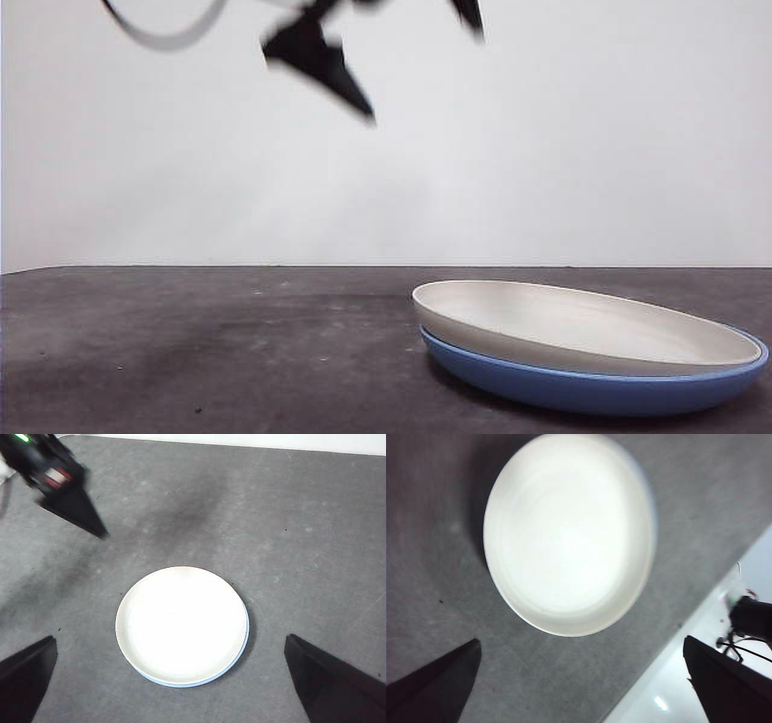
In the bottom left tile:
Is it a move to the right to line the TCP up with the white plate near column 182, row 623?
Yes
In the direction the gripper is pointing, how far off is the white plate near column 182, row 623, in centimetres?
~33.7cm
